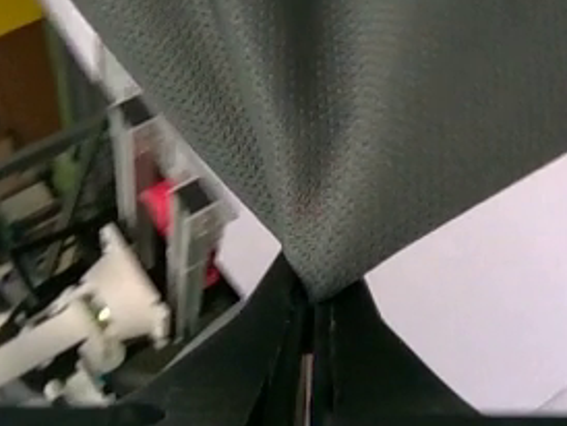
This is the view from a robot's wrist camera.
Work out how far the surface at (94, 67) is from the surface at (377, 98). 83.9 cm.
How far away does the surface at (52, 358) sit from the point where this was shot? 111.1 cm.
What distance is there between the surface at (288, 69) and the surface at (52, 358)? 106.8 cm.
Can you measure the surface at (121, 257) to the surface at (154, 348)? 14.7 cm.
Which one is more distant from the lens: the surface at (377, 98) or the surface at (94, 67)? The surface at (94, 67).
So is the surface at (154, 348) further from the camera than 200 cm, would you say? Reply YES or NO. NO.
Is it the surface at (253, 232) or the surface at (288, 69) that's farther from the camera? The surface at (253, 232).
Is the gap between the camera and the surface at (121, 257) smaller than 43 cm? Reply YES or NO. NO.
